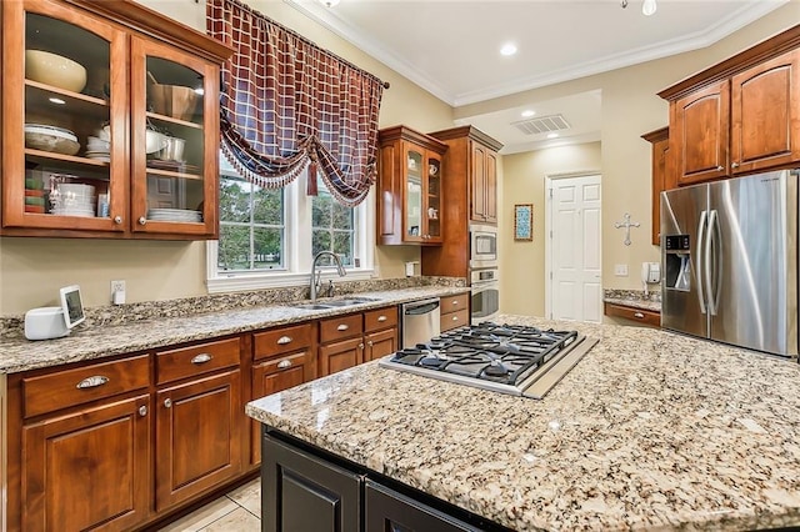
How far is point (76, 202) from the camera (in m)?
1.857
